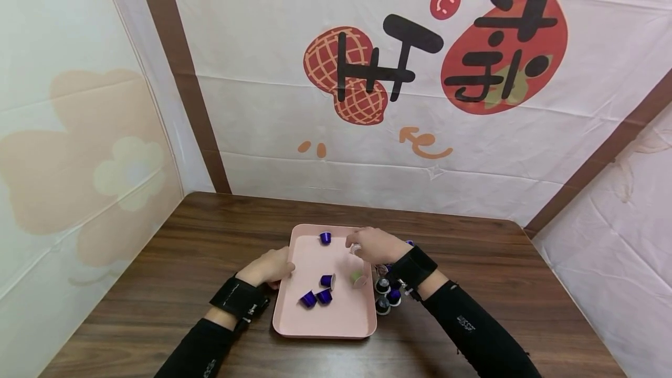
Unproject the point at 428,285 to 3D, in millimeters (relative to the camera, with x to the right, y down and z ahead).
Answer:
(127, 171, 400)

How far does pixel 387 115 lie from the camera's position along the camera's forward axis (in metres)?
0.570

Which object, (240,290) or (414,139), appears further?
(414,139)

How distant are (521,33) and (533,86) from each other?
4.98 inches

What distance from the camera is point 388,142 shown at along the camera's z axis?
0.622 metres

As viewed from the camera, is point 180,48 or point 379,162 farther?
point 379,162

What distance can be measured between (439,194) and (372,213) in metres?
0.204

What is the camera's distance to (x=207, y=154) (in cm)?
63.5

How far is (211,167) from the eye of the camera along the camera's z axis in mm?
665

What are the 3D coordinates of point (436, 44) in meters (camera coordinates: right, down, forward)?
(0.164, -0.300, 0.473)

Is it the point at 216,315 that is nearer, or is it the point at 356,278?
the point at 216,315

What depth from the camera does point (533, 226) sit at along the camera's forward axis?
81.4cm

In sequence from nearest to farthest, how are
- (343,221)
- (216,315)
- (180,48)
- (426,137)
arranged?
(216,315) → (180,48) → (426,137) → (343,221)

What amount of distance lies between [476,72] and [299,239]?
1.852ft

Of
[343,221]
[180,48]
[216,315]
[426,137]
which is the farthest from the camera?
[343,221]

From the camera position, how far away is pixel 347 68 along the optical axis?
19.26 inches

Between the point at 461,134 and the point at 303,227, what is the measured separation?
462mm

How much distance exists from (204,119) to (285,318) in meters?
0.495

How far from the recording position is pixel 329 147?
618mm

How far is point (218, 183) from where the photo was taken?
714mm

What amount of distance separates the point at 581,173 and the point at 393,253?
0.607m

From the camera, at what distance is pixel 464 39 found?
470 mm

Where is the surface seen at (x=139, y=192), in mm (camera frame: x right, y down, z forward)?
(-426, 9, 516)
